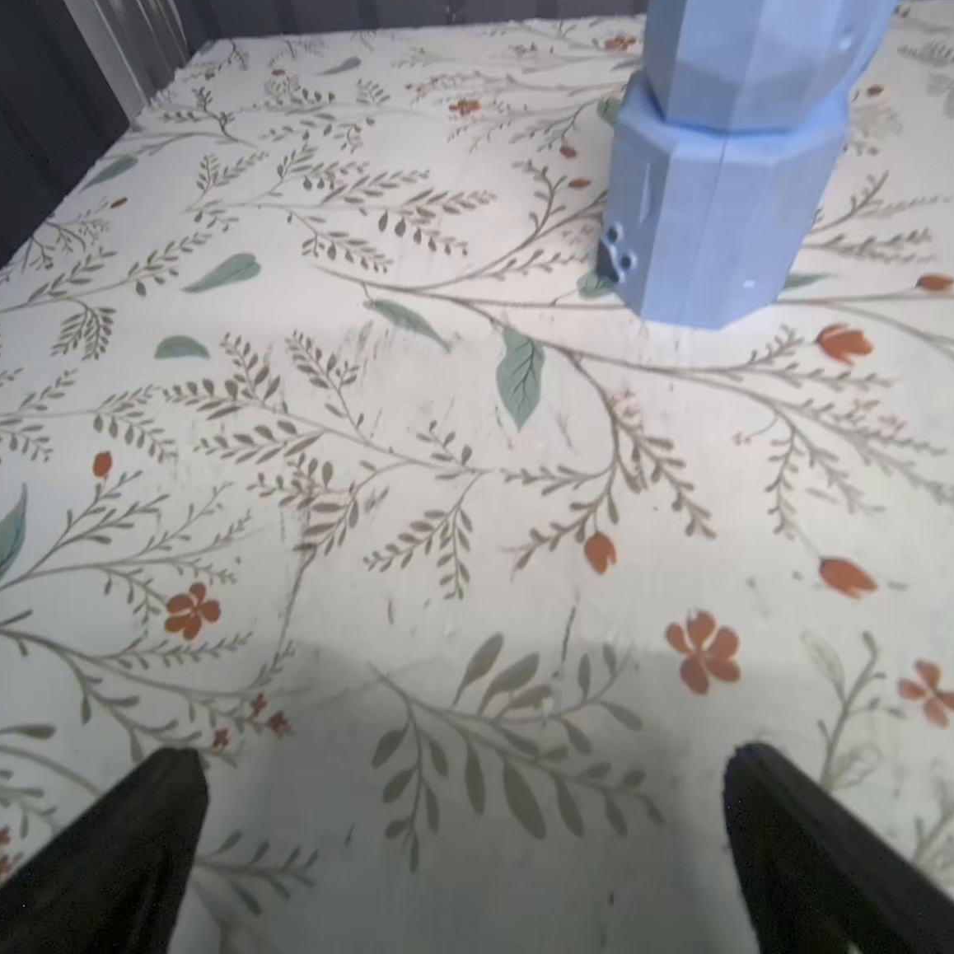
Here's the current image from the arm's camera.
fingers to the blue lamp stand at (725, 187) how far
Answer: 14.5 cm
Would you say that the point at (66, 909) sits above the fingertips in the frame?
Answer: no
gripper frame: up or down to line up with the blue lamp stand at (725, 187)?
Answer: up
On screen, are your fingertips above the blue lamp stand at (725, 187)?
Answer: no
